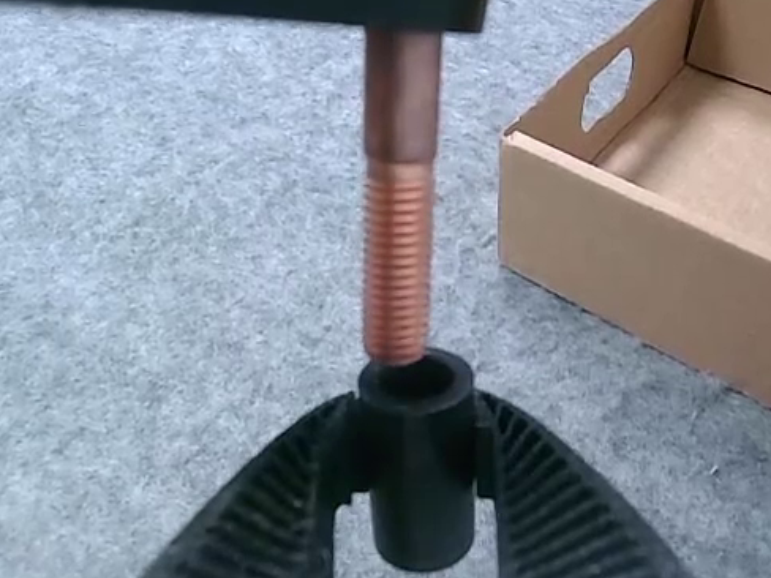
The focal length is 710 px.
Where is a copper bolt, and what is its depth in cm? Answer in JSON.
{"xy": [402, 59], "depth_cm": 8.7}
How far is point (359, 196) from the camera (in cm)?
32.2
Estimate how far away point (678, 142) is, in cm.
33.7
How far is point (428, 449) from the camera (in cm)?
11.8
